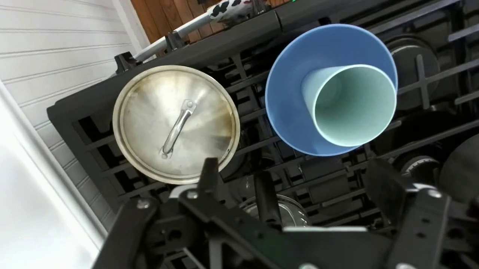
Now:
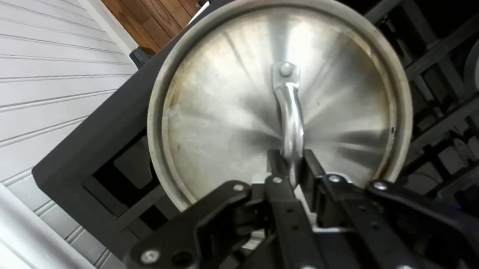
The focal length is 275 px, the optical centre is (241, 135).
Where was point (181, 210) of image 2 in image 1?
[120, 150]
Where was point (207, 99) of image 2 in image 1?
[145, 103]
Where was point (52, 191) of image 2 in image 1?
[55, 122]
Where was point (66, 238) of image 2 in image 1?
[49, 147]
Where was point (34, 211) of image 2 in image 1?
[34, 127]
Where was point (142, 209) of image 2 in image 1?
[100, 144]
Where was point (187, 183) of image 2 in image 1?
[126, 138]
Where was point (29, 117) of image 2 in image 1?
[36, 62]
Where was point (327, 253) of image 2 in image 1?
on the gripper
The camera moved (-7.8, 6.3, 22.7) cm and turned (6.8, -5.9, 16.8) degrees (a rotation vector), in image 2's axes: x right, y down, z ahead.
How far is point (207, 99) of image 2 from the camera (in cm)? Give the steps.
In image 1: (145, 103)
Lens distortion: small
Corrected for the turn = (145, 103) rotated by (-6.8, 5.9, -16.8) degrees = (175, 160)
Parallax in y = 160 - 99 = 61 px
Pixels from centre = 160 - 135 = 25 px
Depth = (focal length * move down - pixels from centre * move ahead) / parallax = (275 * 6.3 - 25 * 22.7) / 61 = (1732.5 - 567.5) / 61 = 1165 / 61 = 19.1 cm
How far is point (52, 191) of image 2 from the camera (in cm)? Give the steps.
In image 1: (55, 122)
Lens distortion: small
Corrected for the turn = (55, 122) rotated by (-6.8, 5.9, -16.8) degrees = (100, 202)
Parallax in x = 100 - 52 = 48 px
Pixels from centre = 100 - 241 = -141 px
Depth = (focal length * move right - pixels from centre * move ahead) / parallax = (275 * (-7.8) - (-141) * 22.7) / 48 = (-2145 - (-3200.7)) / 48 = 1055.7 / 48 = 22.0 cm
